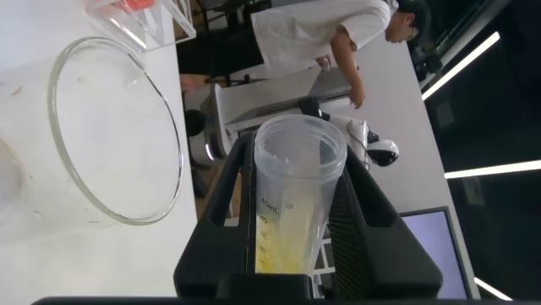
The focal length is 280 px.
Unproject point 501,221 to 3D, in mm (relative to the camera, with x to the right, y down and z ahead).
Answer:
(3111, 881, 3619)

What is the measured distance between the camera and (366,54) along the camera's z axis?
3.135 meters

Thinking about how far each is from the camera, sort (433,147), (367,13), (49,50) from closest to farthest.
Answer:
(49,50)
(367,13)
(433,147)

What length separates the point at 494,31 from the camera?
320.8cm

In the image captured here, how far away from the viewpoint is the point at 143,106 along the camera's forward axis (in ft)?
0.494

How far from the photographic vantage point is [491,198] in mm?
3668

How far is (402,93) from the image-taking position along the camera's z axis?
119.28 inches

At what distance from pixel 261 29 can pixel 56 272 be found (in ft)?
4.564

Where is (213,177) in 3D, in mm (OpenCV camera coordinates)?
(-472, 190, 2364)

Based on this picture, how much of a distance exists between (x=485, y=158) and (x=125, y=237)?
180.26 inches

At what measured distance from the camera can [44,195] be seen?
0.402ft

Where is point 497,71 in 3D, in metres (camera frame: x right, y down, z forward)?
(2.777, -1.012, 3.290)

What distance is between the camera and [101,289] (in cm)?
21.2

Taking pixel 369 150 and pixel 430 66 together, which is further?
pixel 430 66

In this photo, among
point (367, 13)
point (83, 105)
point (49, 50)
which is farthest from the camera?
point (367, 13)

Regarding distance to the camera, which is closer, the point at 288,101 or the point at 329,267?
the point at 329,267

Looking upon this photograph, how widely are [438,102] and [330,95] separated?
10.870 feet

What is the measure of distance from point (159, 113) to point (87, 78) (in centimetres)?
3.8

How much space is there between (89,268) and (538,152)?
4.213 meters

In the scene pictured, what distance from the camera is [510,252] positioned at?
3649mm

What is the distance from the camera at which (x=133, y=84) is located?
0.144 meters

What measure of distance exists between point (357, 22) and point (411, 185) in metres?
2.131

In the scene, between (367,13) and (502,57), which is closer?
(367,13)
